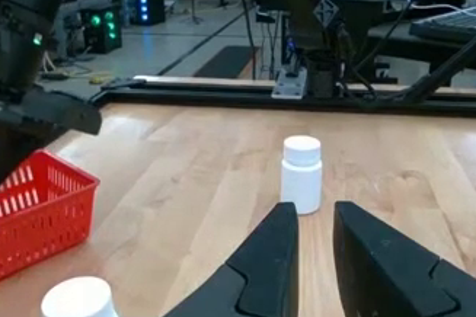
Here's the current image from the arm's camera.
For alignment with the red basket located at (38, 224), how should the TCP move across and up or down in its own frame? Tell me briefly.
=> Shift 200 mm left and 146 mm down.
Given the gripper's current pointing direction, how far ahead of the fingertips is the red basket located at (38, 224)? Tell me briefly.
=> Still 241 mm.
